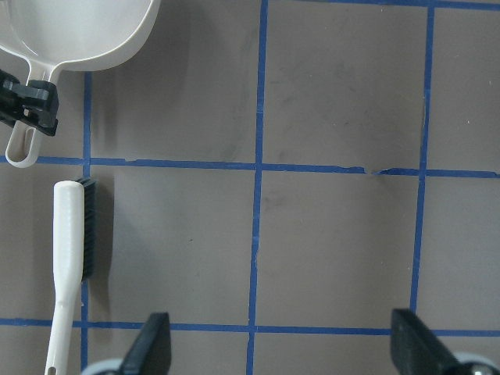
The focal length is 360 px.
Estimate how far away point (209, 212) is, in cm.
51.7
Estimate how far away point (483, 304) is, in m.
0.533
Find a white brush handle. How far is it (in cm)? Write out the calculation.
Location: (68, 191)
Endpoints: (54, 277), (80, 279)
Apparent size = sqrt((80 - 54)**2 + (279 - 277)**2) = 26 px
Real size ~ 3.2 cm
Distance from the camera = focal length * real size / apparent size = 360 * 3.2 / 26 = 44.3 cm
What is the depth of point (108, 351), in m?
0.528
